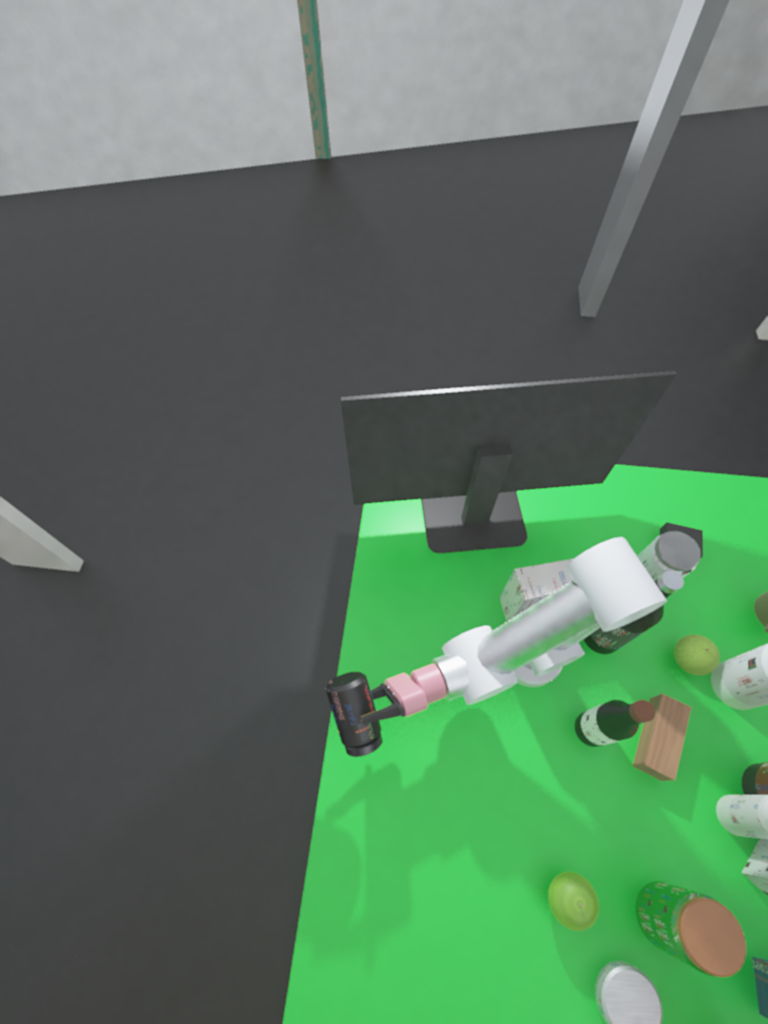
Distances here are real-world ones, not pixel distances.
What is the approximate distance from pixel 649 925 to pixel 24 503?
215.4 centimetres

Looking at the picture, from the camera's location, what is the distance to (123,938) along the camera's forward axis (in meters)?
1.308

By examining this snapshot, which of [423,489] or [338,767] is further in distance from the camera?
[423,489]

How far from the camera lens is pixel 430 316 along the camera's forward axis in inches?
92.92

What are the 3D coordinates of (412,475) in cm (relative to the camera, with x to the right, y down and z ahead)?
(5.4, -6.9, 99.3)

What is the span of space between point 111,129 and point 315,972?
3514 mm

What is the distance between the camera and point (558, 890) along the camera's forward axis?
0.798 m

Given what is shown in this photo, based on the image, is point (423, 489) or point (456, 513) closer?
point (423, 489)

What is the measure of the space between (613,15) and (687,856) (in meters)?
3.653

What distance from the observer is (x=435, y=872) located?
85.6cm

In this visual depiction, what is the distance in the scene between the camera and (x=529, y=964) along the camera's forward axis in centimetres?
79.9

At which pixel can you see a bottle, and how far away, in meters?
[612,721], 0.814 meters

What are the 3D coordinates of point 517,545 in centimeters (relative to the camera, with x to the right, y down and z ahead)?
(28.7, 7.2, 112.7)

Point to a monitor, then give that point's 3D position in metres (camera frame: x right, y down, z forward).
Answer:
(482, 446), at (0.173, -0.115, 0.921)

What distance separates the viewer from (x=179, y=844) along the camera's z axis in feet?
4.601

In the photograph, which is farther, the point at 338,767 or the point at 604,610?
the point at 338,767

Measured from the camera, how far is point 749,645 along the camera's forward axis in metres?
1.027

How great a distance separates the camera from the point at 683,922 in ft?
2.308

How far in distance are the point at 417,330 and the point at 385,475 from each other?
5.022ft
